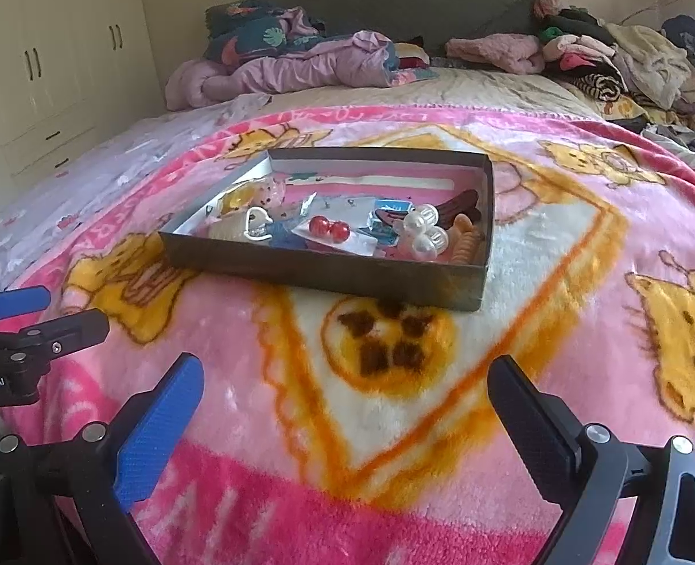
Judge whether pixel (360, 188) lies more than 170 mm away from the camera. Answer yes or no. Yes
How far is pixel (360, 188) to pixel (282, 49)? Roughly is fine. 1253 mm
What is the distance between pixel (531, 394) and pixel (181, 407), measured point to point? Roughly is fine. 103 mm
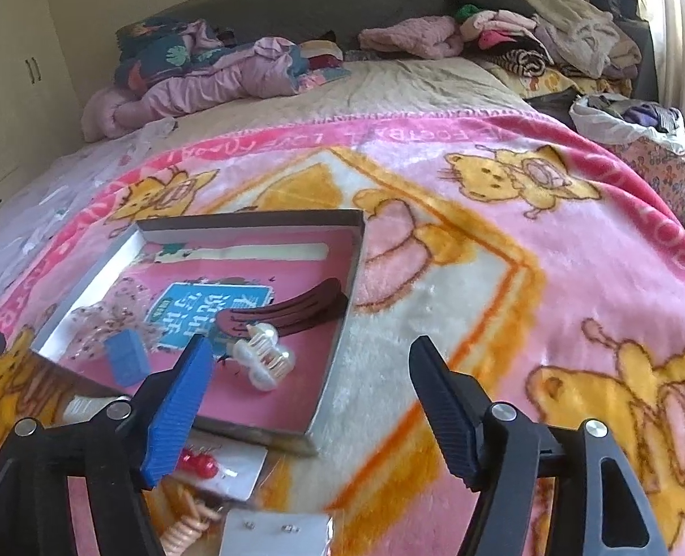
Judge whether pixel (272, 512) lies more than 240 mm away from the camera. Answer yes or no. No
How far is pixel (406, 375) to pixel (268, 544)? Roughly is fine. 143 mm
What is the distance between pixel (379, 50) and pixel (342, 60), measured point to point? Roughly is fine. 199 mm
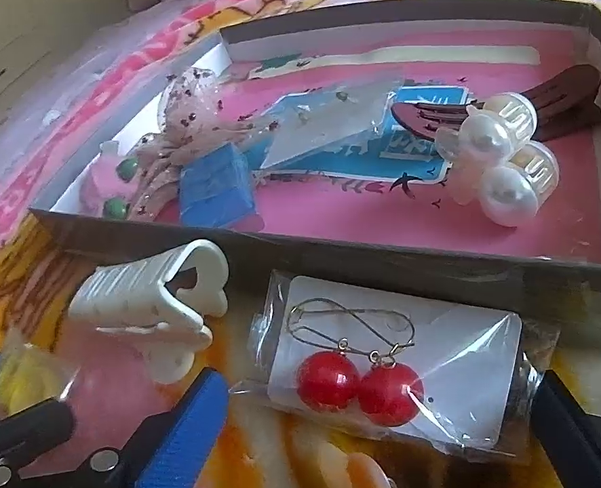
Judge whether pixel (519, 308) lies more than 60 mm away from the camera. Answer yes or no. Yes
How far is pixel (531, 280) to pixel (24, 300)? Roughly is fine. 272 mm
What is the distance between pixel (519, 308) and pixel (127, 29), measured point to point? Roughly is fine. 1227 mm
